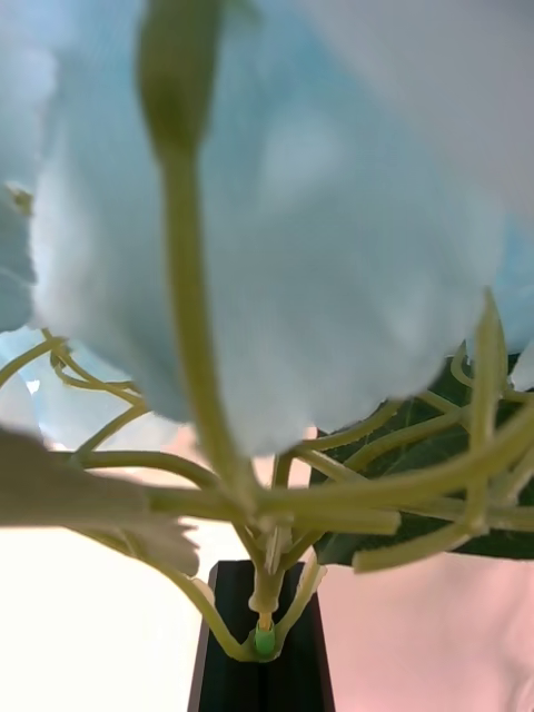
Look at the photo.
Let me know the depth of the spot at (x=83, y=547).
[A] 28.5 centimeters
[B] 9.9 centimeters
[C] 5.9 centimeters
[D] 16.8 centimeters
D

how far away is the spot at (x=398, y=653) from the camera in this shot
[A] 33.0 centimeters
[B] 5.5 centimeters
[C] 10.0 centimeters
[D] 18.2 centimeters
D

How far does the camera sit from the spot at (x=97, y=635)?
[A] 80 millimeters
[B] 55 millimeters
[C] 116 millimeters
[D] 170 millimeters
D

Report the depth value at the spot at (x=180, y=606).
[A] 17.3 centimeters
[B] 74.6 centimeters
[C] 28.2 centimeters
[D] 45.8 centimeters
A

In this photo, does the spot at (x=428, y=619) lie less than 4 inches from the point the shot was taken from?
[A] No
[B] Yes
A

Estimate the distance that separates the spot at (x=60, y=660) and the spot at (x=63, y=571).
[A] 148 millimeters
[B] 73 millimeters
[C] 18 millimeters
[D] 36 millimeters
D

